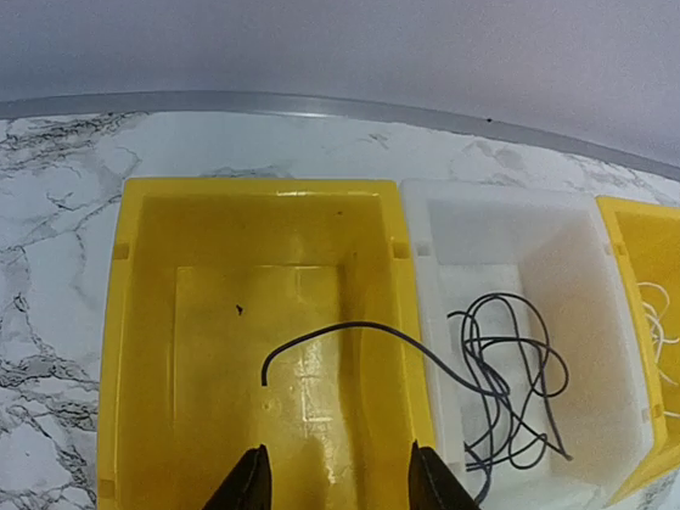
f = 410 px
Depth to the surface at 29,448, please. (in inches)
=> 6.5 in
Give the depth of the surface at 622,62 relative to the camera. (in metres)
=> 0.262 m
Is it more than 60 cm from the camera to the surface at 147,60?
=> No
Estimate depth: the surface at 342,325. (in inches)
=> 8.7 in
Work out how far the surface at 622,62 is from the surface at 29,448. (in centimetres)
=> 49.8 cm
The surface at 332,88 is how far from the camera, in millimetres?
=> 306 mm
